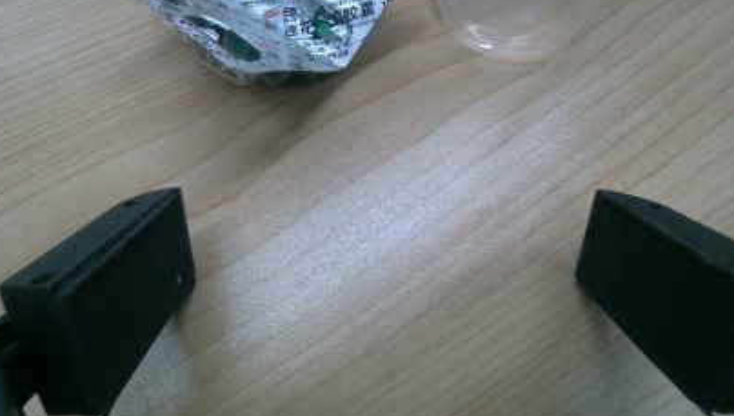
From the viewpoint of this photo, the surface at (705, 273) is 2.4 inches away.
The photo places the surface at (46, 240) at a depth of 3.9 inches.
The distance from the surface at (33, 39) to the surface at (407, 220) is 5.2 inches.
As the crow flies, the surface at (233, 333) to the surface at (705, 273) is 3.6 inches.
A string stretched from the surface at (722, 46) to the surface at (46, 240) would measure 8.3 inches.
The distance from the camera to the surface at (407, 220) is 4.1 inches.
